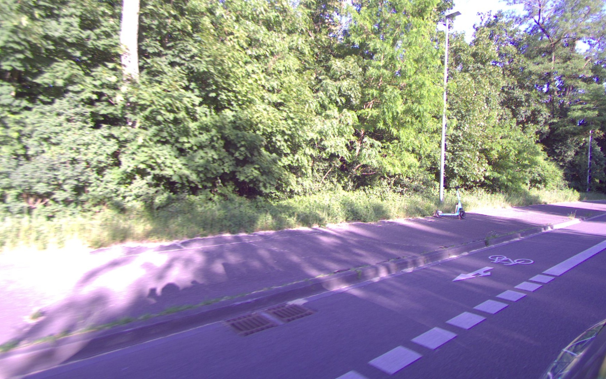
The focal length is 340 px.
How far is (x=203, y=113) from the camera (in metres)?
9.44

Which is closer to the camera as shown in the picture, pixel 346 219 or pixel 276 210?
pixel 276 210

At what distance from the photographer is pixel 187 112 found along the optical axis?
27.9ft

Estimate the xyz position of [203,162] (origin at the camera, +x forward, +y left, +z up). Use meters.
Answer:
(8.51, 2.54, 0.67)

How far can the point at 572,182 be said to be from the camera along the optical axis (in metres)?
31.6

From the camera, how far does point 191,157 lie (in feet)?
28.2

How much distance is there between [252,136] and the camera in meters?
8.37

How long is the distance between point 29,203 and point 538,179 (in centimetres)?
3184

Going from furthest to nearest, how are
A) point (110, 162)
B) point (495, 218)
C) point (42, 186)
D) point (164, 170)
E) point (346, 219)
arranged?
point (495, 218), point (346, 219), point (110, 162), point (164, 170), point (42, 186)

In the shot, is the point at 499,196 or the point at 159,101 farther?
the point at 499,196

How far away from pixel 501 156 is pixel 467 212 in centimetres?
982

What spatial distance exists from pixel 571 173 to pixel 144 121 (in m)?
37.8

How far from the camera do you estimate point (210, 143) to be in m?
8.70

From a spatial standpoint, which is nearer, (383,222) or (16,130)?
(16,130)

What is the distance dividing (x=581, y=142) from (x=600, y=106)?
4.78 m

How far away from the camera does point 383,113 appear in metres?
11.4

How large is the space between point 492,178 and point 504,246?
1639 cm

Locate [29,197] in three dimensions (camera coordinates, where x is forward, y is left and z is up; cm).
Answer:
(716, 581, -16)

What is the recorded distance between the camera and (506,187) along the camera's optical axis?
21126mm

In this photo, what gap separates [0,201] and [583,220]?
65.1ft

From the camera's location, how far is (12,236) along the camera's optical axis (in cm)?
559

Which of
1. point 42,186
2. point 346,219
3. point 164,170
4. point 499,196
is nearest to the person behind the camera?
point 42,186

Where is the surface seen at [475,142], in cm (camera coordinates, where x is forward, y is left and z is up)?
(1845, -951, 249)
